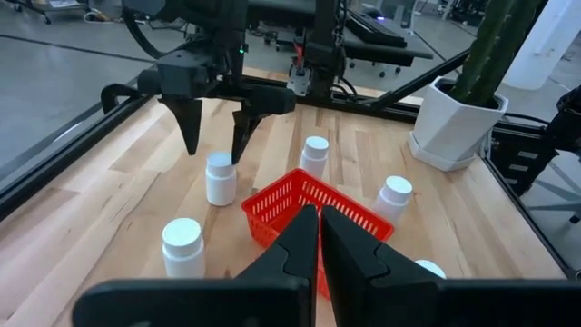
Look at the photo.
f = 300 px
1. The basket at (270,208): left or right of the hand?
left
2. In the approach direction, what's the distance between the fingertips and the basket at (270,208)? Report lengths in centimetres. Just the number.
25.0
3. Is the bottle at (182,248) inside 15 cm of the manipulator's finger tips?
No.
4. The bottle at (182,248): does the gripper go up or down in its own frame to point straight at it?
down
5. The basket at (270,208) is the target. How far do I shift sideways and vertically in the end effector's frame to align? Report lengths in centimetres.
left: 4.0; down: 13.0
